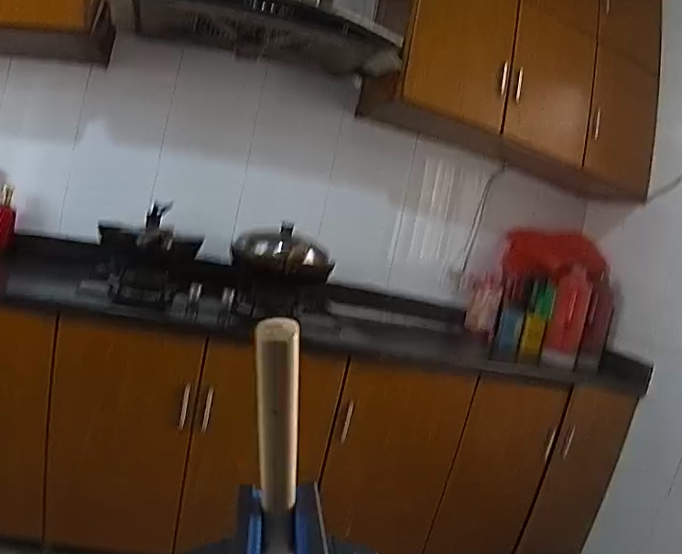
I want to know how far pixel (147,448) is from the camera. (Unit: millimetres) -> The camera is 1340 mm from pixel (147,448).
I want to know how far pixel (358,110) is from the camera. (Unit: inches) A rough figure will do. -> Pixel (358,110) sits about 78 in away.
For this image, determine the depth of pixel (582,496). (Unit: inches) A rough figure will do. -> That's 72 in.
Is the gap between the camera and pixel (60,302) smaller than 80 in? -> Yes.
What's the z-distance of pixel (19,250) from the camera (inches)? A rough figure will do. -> I'd say 65 in.
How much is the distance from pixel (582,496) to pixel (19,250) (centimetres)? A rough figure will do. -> Around 217 cm.
